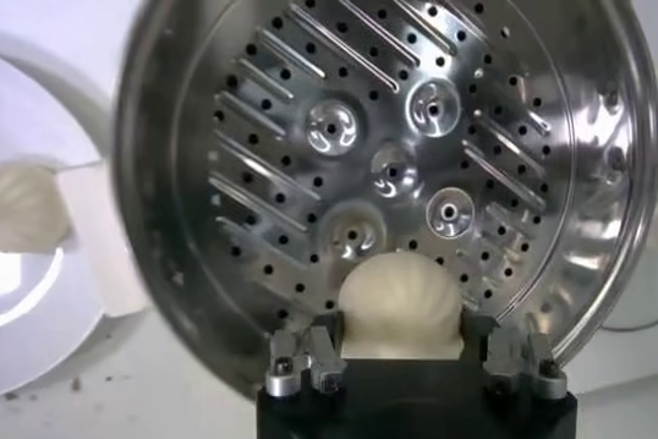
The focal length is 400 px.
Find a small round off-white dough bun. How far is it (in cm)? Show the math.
Position in the image: (27, 209)
Edges: (28, 164), (28, 252)
Size in pixels = 252 − 164 = 88 px
Actual size ≈ 7.5 cm
Depth = focal length × actual size / size in pixels = 400 × 7.5 / 88 = 34.1 cm
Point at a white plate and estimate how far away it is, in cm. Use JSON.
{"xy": [43, 298], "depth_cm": 36.9}
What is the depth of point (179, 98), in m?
0.230
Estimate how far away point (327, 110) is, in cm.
26.2
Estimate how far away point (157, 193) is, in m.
0.218
